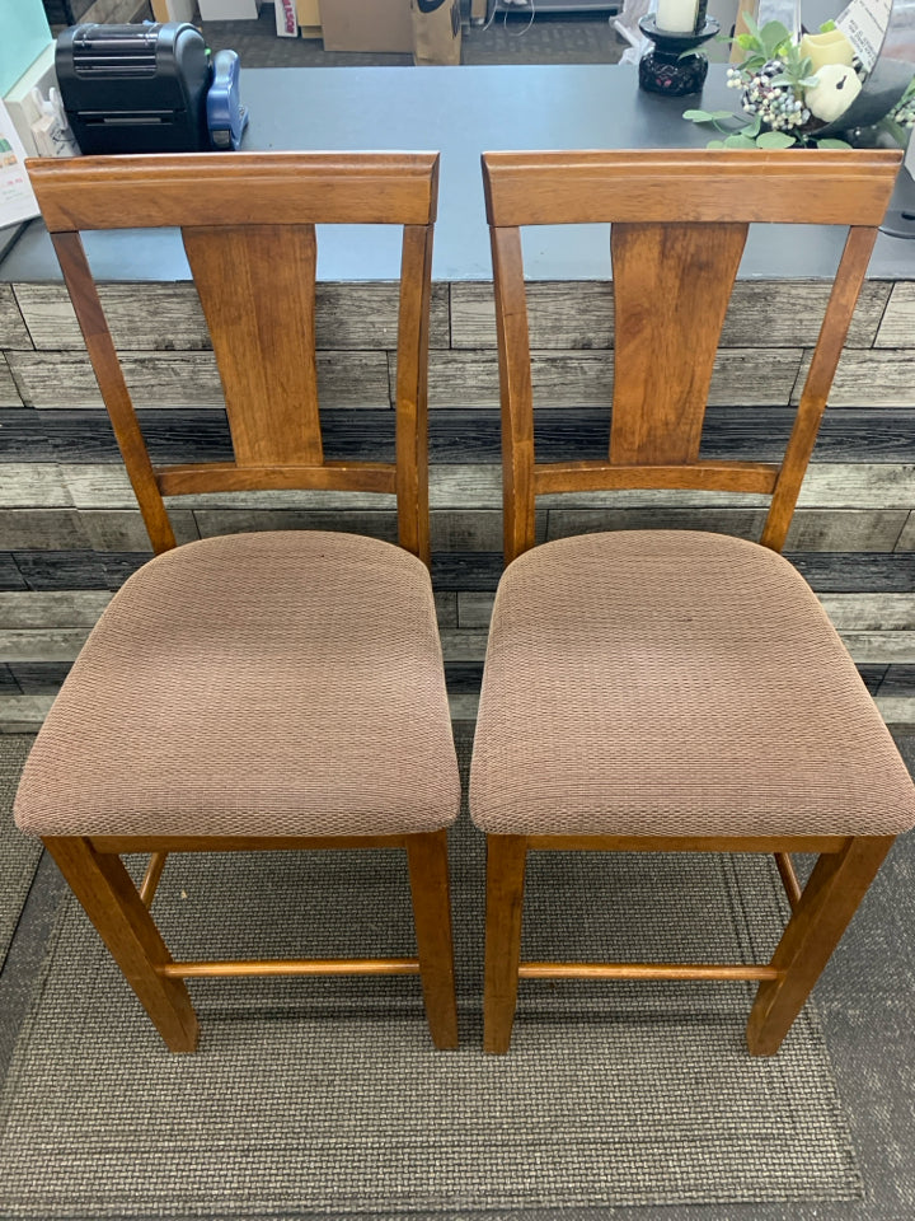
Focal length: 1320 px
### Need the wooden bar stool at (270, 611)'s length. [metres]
0.979

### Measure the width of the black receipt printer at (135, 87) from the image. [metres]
0.186

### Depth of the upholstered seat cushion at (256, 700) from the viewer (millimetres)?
1430

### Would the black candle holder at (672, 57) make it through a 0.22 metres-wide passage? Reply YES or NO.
YES.

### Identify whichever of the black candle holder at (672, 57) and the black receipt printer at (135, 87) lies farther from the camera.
black candle holder

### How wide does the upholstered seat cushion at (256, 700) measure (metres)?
0.449

